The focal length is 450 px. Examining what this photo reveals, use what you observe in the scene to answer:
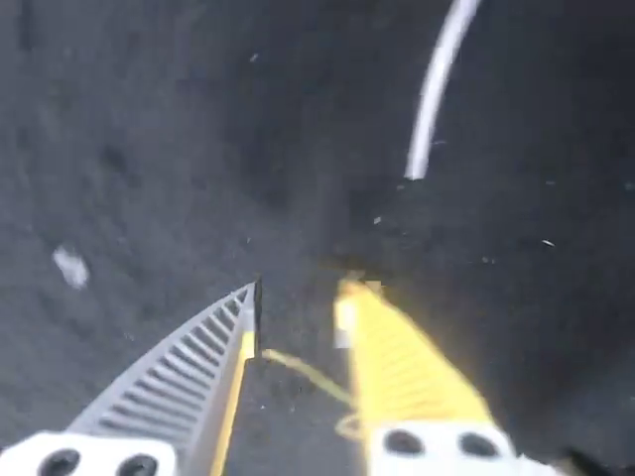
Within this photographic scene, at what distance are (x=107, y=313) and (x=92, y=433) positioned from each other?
8.8 cm

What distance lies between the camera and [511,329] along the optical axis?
0.165 meters

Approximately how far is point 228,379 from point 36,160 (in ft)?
0.291

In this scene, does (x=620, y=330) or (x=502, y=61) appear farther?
(x=620, y=330)

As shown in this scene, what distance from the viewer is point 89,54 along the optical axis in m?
0.120

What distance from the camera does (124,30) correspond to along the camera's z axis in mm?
118

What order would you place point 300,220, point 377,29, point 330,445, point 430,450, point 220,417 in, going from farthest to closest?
point 330,445
point 300,220
point 377,29
point 220,417
point 430,450

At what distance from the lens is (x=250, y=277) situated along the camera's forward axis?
0.152 metres

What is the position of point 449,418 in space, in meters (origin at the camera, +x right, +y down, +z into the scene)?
(0.025, 0.033, 0.079)

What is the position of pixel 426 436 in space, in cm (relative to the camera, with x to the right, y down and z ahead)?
(1.9, 3.3, 7.2)

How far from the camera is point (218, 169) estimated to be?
135 millimetres

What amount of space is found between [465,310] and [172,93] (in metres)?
0.120

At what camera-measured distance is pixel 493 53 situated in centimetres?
12.3

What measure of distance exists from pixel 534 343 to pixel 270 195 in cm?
11.3

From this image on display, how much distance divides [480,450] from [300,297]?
9.0 centimetres

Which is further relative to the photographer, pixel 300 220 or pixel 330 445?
pixel 330 445

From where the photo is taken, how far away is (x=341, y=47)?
121 mm

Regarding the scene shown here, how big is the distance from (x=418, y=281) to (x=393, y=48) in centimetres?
7.5

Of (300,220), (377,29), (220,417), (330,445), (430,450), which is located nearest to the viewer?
(430,450)

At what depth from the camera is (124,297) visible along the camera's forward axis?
0.154m

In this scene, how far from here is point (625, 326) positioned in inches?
6.50

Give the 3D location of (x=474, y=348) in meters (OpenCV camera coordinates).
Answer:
(0.063, 0.044, 0.168)

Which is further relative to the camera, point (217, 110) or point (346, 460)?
point (346, 460)
